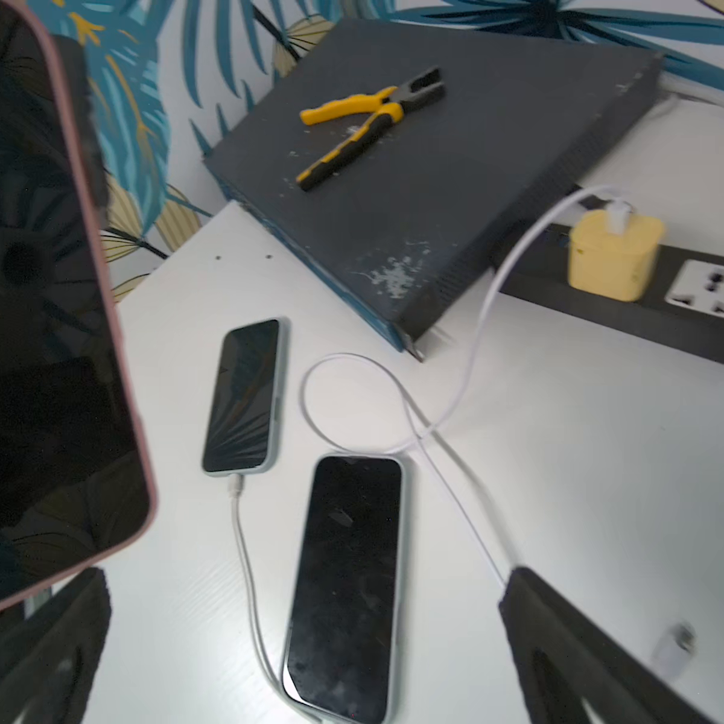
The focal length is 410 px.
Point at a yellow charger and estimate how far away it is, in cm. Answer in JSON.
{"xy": [612, 253], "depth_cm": 24.0}
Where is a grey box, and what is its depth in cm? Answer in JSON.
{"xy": [485, 189], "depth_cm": 32.8}
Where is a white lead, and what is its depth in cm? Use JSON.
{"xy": [243, 544], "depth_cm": 32.5}
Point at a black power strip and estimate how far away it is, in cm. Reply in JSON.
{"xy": [712, 324], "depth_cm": 23.4}
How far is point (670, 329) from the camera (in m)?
0.25
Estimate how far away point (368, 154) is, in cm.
42.3
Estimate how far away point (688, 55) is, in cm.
34.6
